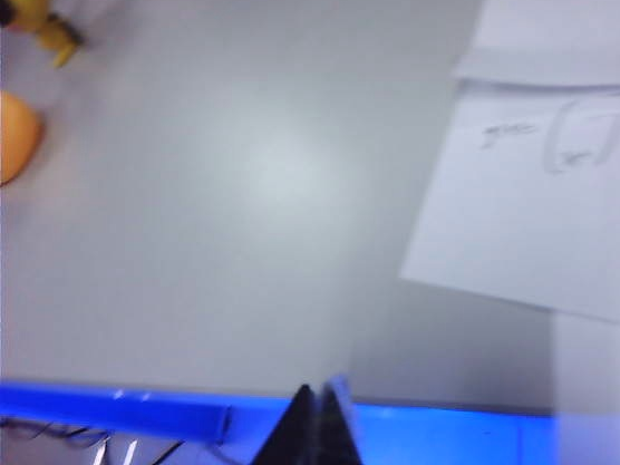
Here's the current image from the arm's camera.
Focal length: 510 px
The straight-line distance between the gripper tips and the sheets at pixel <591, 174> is nine centimetres.
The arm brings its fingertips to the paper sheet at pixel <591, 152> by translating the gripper seven centimetres right, two centimetres up and six centimetres forward.
